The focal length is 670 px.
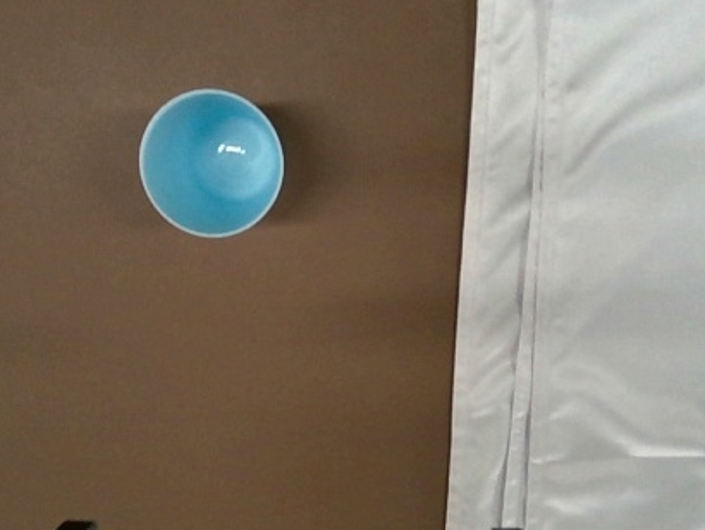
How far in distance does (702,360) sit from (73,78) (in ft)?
1.507

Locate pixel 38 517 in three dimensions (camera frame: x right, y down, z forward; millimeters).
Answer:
(-235, 188, 479)

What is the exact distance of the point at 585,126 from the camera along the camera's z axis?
16.92 inches

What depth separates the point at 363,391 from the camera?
0.464 m

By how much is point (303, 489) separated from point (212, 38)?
0.314 metres

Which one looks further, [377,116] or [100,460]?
[100,460]

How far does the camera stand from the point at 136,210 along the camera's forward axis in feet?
1.440

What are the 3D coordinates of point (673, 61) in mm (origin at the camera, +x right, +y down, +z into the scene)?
(198, -126, 423)

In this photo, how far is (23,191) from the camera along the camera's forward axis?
435mm

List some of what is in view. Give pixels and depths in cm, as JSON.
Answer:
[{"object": "cloth", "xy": [692, 281], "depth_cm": 45.1}, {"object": "blue cup", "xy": [212, 164], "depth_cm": 43.3}]

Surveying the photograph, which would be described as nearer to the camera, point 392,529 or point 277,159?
point 277,159

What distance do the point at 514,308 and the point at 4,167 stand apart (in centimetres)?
35.0

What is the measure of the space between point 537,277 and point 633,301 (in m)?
0.069

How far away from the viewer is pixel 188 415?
0.466 m

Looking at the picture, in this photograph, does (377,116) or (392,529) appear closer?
(377,116)

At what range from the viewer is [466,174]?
0.438 meters

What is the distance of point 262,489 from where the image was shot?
0.478 metres

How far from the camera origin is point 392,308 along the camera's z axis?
45.4 centimetres
